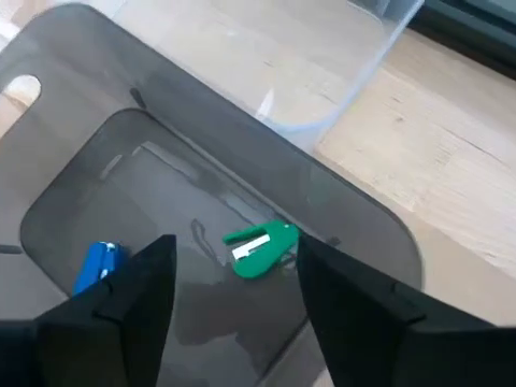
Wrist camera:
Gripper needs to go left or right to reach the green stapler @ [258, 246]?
Right.

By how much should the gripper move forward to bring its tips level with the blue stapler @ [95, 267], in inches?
3.0 in.

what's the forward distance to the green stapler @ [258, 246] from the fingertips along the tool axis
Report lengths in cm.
7.3 cm.

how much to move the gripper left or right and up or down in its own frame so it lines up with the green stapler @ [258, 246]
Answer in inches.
Right by 0.6 in, down by 1.5 in.

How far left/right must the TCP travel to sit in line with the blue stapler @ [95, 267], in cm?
Left by 7.6 cm.

